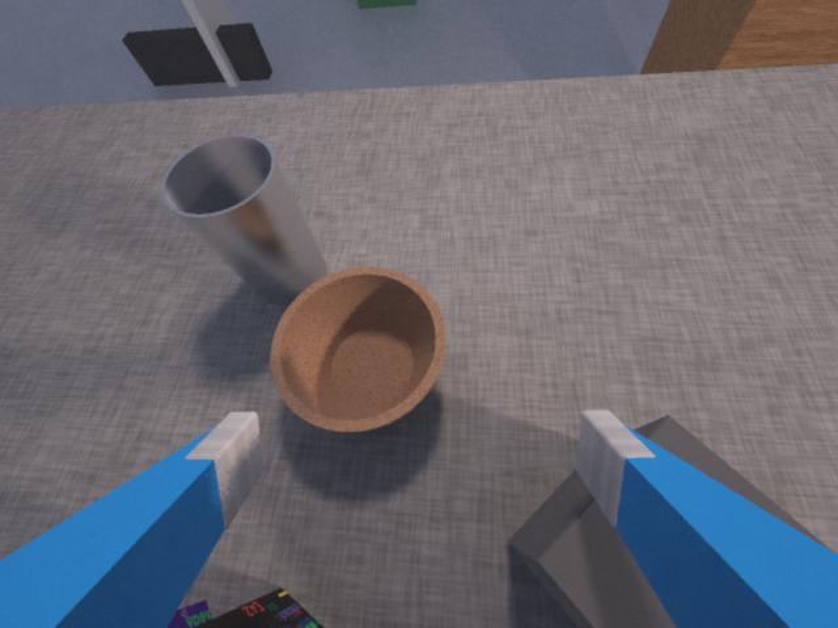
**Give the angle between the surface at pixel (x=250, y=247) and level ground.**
About 88°

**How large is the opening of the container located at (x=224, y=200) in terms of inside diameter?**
About 5.1 centimeters

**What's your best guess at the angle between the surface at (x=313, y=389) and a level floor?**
About 65°

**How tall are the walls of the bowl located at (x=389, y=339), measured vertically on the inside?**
About 3.5 centimeters

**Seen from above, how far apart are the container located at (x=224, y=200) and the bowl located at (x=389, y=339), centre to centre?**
About 9.2 centimeters

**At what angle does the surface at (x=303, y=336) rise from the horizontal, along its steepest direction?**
About 69°

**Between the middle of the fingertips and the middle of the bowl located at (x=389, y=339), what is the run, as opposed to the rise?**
About 6.5 centimeters

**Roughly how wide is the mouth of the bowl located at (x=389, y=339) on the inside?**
About 7.6 centimeters

